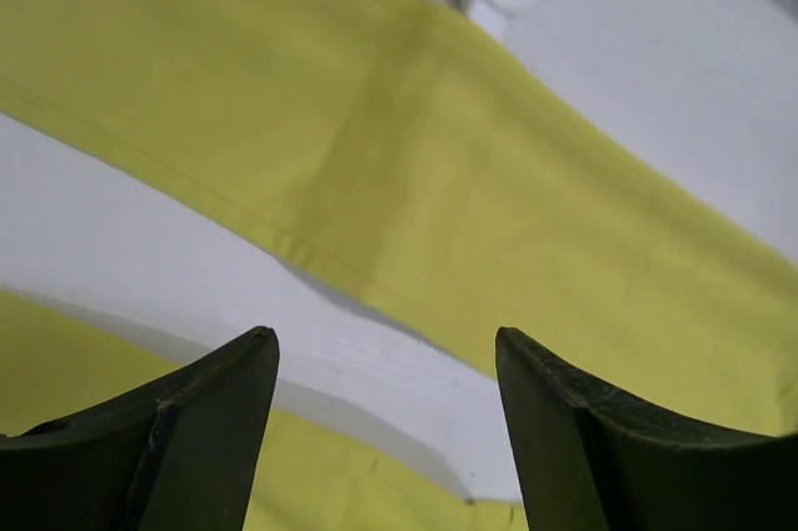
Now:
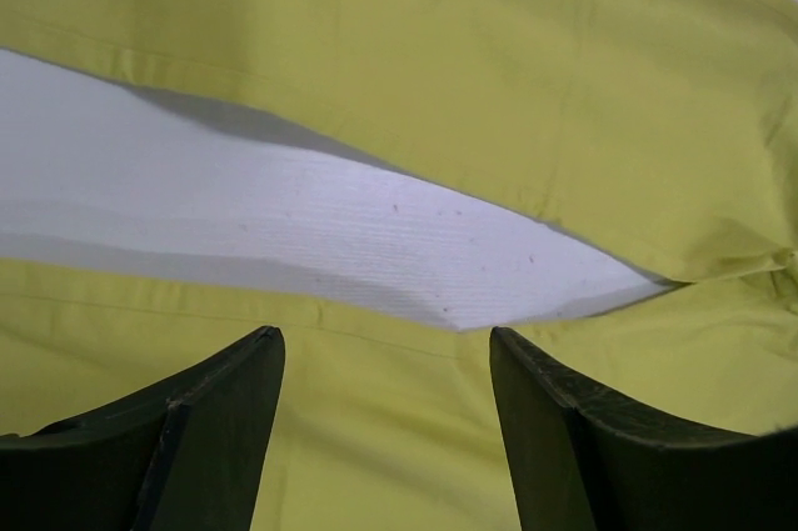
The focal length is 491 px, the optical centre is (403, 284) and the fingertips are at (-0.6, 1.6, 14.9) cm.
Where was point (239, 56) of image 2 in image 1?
[369, 266]
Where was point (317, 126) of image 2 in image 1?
[409, 318]
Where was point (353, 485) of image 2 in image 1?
out of view
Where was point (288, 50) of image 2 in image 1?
[405, 267]
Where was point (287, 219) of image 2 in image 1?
[367, 375]
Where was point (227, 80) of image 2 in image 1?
[355, 279]
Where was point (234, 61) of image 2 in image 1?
[365, 269]
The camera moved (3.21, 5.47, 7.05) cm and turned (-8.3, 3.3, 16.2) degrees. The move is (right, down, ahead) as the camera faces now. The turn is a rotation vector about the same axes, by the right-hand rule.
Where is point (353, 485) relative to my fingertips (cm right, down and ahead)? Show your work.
In image 1: out of view, so can't triangulate
Depth by eye: about 30.5 cm
Right of the camera = (x - centre x) * depth / focal length = (353 - 403) * 30.5 / 491 = -3.1 cm
Down from the camera = (y - centre y) * depth / focal length = (485 - 284) * 30.5 / 491 = 12.5 cm
From the fingertips = (right, down, depth) - fingertips = (-3.1, 12.5, 30.5) - (-0.6, 1.6, 14.9) = (-2.5, 10.9, 15.6) cm
Is that point where the fingertips would close? no
